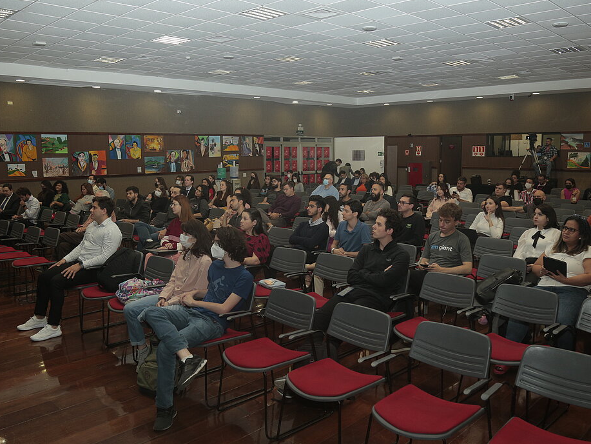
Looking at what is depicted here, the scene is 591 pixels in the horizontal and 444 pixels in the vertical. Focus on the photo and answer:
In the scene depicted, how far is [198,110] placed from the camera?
638 inches

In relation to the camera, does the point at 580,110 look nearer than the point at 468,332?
No

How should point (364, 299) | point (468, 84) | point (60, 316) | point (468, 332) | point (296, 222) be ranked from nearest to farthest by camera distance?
point (468, 332)
point (364, 299)
point (60, 316)
point (296, 222)
point (468, 84)

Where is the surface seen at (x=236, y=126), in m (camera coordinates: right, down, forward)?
(-2.09, -3.34, 17.43)

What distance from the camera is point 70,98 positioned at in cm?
1325

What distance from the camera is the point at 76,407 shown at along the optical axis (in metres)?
3.98

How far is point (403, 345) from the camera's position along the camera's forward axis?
4.85 m

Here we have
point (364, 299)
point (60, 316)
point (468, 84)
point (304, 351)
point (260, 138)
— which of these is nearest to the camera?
point (304, 351)

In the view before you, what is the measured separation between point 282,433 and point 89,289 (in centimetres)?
288

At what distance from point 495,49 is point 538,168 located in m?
7.80

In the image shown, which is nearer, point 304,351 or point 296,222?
point 304,351

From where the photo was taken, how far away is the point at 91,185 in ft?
36.5

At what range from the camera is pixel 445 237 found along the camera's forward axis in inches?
215

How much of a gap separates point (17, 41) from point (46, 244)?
393 centimetres

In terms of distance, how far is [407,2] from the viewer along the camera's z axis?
6716mm

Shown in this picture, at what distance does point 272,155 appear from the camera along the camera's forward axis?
18905mm

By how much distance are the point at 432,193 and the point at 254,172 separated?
6.66 meters

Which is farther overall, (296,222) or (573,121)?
(573,121)

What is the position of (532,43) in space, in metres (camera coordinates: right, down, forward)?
(4.43, -3.33, 9.38)

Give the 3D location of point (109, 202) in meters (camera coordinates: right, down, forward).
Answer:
(-2.16, -0.23, 5.70)

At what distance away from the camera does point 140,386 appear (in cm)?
418

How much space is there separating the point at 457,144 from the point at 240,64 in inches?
407

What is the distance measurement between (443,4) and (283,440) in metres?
5.98
